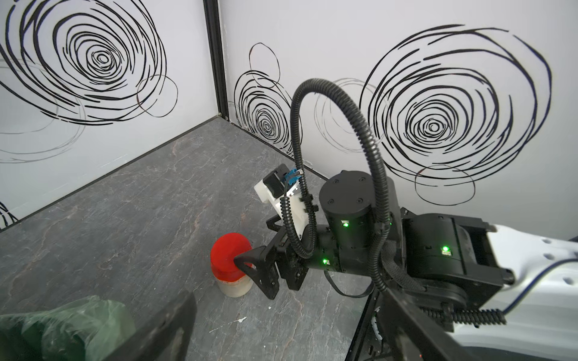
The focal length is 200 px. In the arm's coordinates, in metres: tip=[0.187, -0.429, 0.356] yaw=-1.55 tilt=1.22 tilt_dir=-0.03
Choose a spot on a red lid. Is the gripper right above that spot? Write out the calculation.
Red lid: at (231, 245)
Spot straight below the gripper: (260, 358)
Error right in the image ~ -0.062 m
Error up in the image ~ 0.129 m
Image right, in the arm's axes = (cos(yaw), sin(yaw)) = (cos(-1.55), sin(-1.55)) = (0.021, -1.000)
Image up, in the arm's axes = (-sin(yaw), cos(yaw)) = (1.000, 0.021)
Move = error right * image right + error up * image up = -0.062 * (0.021, -1.000) + 0.129 * (1.000, 0.021) = (0.128, 0.065) m
Goal = tip + move = (0.187, -0.429) + (0.128, 0.065) = (0.315, -0.364) m
Length of the move = sqrt(0.128**2 + 0.065**2) = 0.144 m
Lined up (within 0.02 m)? 0.144 >= 0.02, so no
